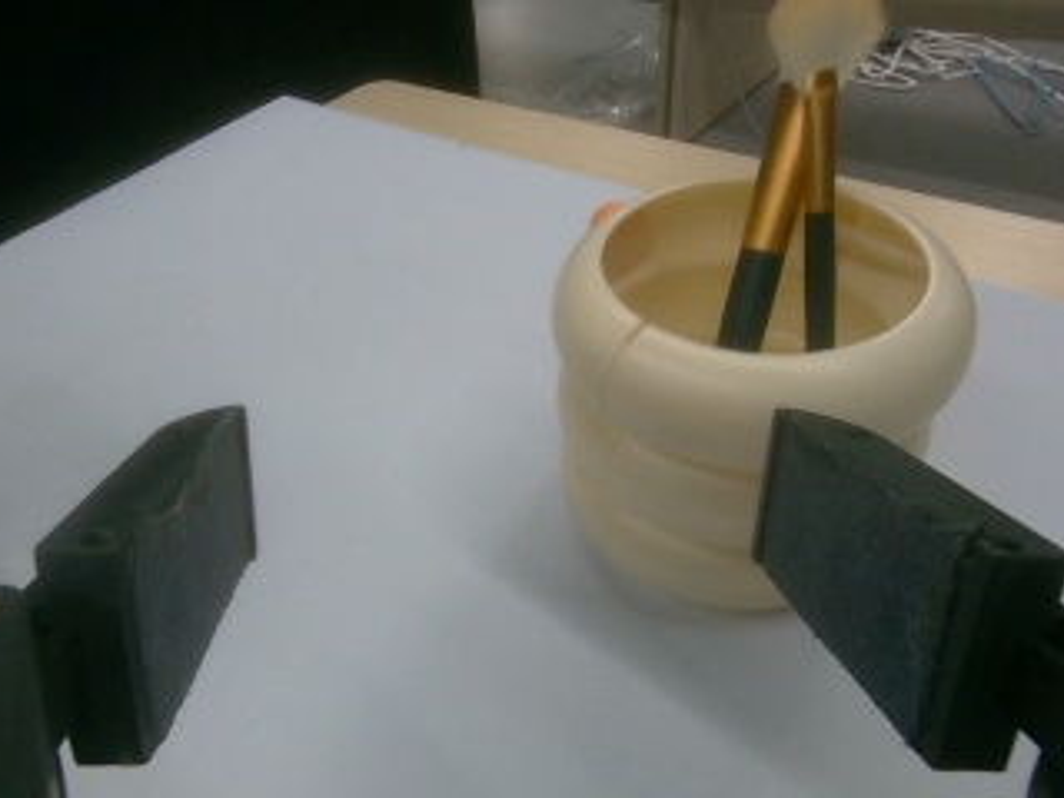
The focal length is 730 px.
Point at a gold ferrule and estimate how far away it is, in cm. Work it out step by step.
Position in the image: (783, 157)
Edge pixels: (763, 251), (801, 100)
Apparent size = √((801 − 763)² + (251 − 100)²) = 156 px
Real size ≈ 4.0 cm
Distance from the camera = focal length × real size ÷ apparent size = 730 × 4.0 ÷ 156 = 18.7 cm
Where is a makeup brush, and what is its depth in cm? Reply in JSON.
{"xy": [832, 38], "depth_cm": 17.9}
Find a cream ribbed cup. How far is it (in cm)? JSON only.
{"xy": [666, 397], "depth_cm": 16.8}
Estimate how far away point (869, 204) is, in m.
0.196
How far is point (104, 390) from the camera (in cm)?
34.6
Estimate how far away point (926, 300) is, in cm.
16.5
